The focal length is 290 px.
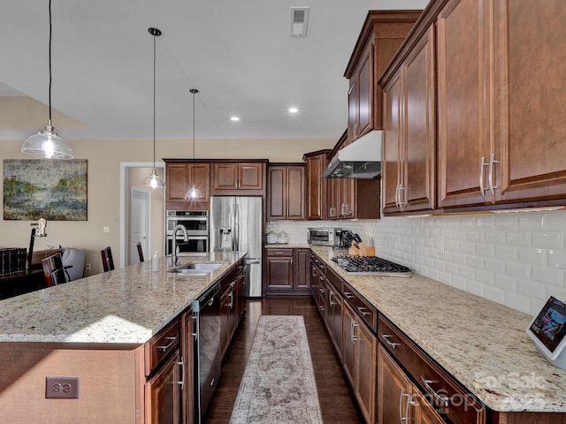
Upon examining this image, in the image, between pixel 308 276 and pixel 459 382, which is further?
pixel 308 276

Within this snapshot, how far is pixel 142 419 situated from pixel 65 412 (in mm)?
306

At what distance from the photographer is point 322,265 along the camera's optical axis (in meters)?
3.74

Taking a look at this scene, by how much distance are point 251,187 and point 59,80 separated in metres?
3.04

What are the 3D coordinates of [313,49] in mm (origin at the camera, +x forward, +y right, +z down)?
(2814, 292, -1563)

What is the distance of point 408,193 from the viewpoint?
1.78m

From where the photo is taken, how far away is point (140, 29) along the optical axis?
2.54 metres

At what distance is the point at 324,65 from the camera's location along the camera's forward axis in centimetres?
311

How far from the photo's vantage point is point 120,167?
591cm

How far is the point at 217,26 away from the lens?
8.18 ft

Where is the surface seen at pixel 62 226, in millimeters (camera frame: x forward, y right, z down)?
(5852, -4394, 291)

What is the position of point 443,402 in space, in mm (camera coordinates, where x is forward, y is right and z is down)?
(960, 525, 623)

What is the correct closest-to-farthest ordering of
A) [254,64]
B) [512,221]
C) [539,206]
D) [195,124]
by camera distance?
[539,206]
[512,221]
[254,64]
[195,124]

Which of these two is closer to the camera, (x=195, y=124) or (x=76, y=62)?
(x=76, y=62)

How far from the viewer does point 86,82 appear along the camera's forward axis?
3551 mm

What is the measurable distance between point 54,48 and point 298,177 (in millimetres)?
3831

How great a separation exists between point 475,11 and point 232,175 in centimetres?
460

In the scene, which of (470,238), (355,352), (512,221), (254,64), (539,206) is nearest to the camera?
(539,206)

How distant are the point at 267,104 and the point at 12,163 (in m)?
5.46

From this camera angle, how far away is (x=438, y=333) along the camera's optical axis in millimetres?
1121

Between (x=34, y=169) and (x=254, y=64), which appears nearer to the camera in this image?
(x=254, y=64)

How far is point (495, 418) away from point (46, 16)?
3647mm

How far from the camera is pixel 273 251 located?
5.35 m
